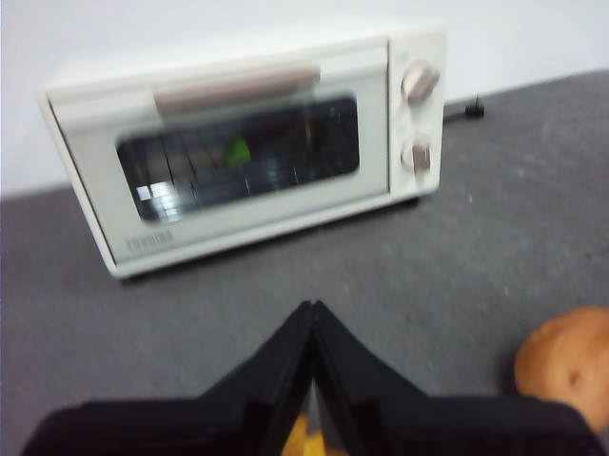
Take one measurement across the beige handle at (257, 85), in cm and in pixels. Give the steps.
Real size ≈ 13.4 cm
Opposite edges: (156, 104), (319, 74)
Size in the image = √((319 − 156)² + (104 − 74)²) = 166 px
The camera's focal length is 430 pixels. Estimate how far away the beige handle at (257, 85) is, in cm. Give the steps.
Distance from the camera = focal length × real size ÷ size in the image = 430 × 13.4 ÷ 166 = 34.7 cm
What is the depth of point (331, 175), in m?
0.448
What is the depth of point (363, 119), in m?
0.429
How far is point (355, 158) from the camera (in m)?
0.448
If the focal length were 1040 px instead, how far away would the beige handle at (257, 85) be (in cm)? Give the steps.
Distance from the camera = focal length × real size ÷ size in the image = 1040 × 13.4 ÷ 166 = 84.0 cm
